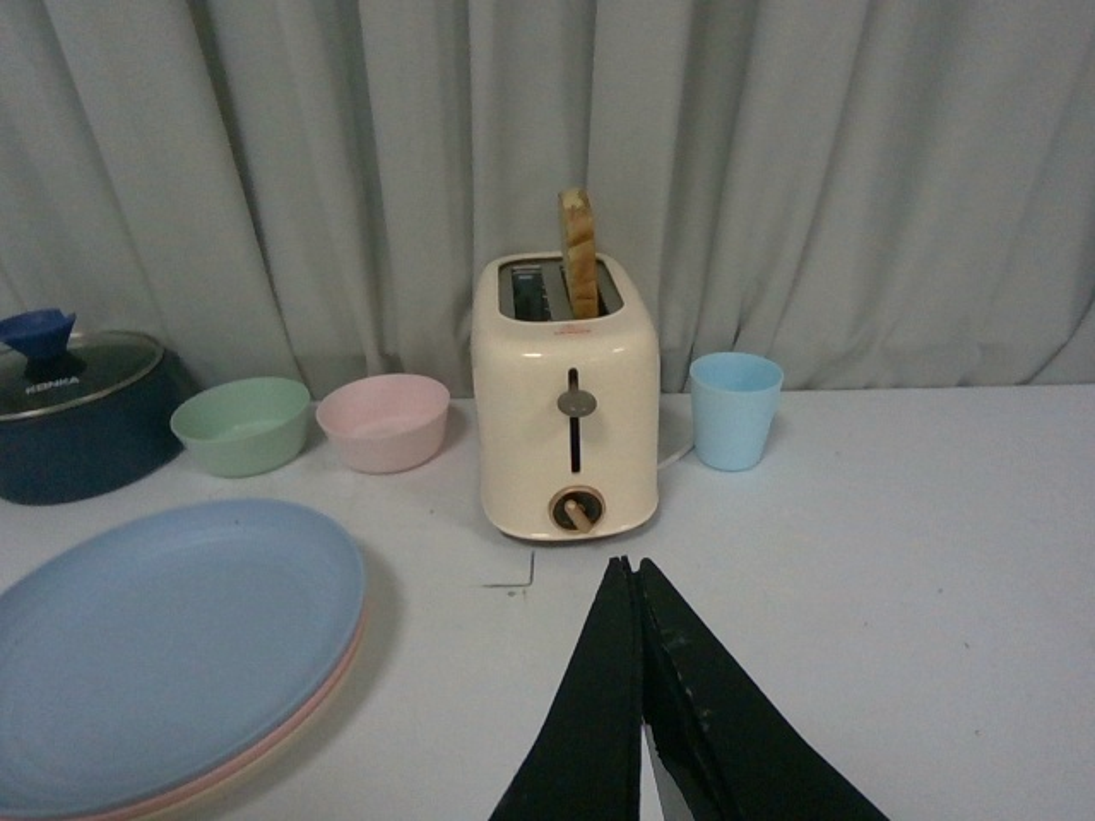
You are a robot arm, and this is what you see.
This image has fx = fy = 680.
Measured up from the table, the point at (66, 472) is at 0.026 m.
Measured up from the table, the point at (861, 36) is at 0.323 m.
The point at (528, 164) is 0.235 m above the table.
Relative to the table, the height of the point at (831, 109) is 0.274 m.
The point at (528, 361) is 0.152 m above the table.
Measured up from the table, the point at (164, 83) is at 0.305 m.
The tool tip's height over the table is 0.263 m.
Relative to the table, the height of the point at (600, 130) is 0.261 m.
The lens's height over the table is 0.333 m.
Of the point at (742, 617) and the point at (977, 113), the point at (742, 617) is lower.
